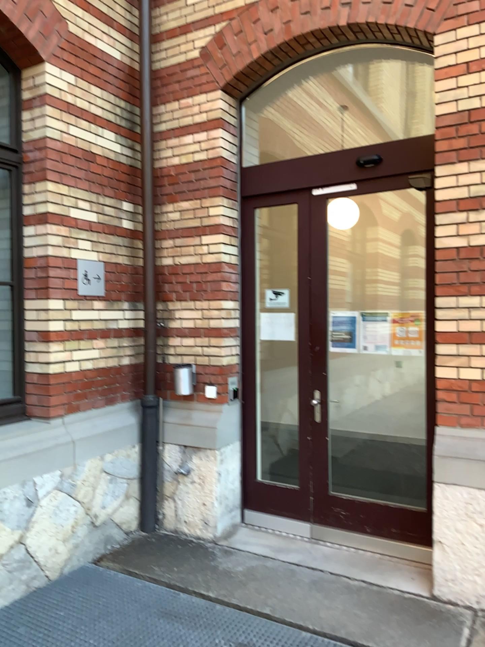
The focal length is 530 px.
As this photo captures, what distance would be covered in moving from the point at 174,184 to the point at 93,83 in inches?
35.7

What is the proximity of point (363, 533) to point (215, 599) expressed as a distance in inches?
47.0

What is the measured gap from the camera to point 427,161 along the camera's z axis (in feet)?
11.4

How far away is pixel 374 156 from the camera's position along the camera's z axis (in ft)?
12.0

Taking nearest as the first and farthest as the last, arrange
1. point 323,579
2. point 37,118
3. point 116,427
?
point 323,579 → point 37,118 → point 116,427

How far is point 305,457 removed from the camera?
3922mm

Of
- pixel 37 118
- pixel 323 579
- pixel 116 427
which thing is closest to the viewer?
pixel 323 579

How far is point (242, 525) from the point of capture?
4047 mm

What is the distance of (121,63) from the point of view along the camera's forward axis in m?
4.12

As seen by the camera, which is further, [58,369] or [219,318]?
[219,318]

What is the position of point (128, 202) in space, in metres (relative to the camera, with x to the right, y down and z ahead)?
(-0.90, -0.91, 4.25)

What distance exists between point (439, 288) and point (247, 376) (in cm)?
167

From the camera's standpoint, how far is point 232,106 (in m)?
4.08

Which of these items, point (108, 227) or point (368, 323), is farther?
point (108, 227)

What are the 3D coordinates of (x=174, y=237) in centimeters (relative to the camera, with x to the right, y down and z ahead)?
(-52, -61, 415)

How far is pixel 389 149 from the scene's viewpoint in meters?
3.59

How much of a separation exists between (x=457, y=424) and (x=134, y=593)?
215 cm

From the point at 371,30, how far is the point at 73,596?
13.0 ft

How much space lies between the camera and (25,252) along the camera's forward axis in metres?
3.54

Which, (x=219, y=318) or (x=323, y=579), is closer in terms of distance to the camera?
(x=323, y=579)

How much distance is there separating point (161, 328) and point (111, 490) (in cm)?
126

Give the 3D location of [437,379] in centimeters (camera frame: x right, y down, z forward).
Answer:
(117, 37, 318)

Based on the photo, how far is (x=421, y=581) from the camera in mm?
3240
